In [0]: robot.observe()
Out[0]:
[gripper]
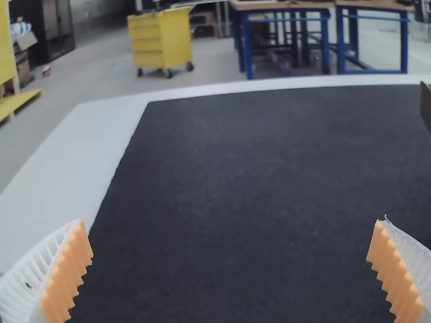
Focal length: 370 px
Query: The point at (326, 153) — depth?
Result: ~607 millimeters
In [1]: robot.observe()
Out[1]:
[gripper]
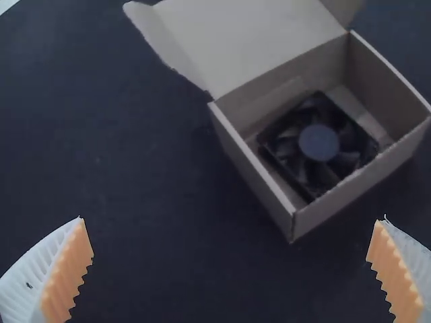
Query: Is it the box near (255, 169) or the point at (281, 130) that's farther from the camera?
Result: The point at (281, 130)
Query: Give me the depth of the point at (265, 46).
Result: ~342 millimeters
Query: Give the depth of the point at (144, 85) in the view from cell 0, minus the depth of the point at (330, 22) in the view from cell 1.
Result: 3975 millimeters
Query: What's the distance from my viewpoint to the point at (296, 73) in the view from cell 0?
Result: ~3885 millimeters
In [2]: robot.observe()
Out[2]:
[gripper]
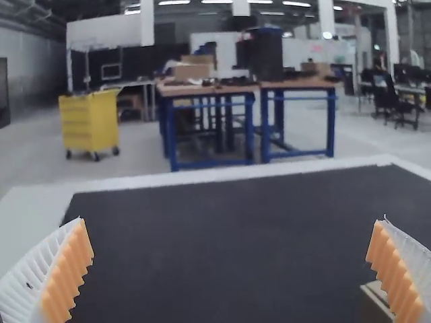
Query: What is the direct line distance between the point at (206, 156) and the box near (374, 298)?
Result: ~3871 millimeters
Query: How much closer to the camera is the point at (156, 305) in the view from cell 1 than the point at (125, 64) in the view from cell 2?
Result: 7108 millimeters
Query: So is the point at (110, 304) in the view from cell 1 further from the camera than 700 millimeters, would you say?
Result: No
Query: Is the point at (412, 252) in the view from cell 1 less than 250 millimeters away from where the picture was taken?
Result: Yes
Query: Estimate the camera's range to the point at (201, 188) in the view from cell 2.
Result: ~945 millimeters
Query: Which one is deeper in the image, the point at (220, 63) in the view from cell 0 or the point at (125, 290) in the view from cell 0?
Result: The point at (220, 63) in the view from cell 0
